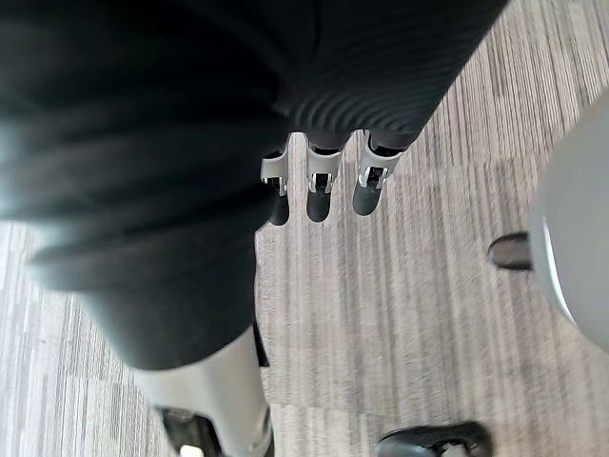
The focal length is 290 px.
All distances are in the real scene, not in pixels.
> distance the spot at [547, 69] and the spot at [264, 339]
About 75.8 centimeters.
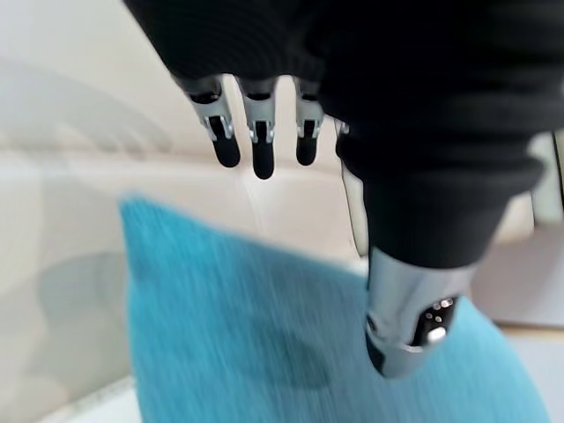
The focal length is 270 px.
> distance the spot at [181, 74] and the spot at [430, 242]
About 7.9 centimeters.
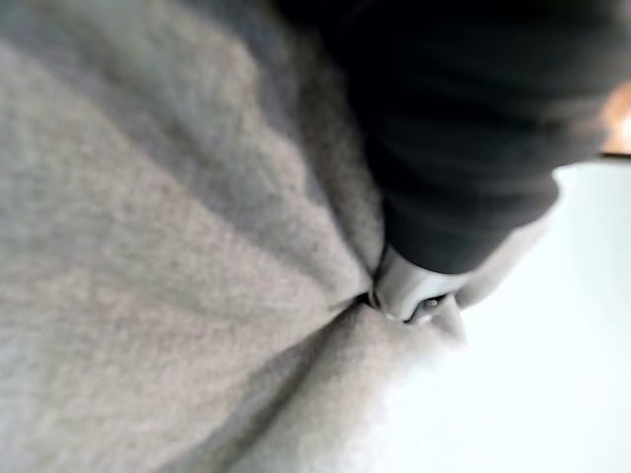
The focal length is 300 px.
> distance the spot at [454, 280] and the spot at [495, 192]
About 2.8 centimeters.
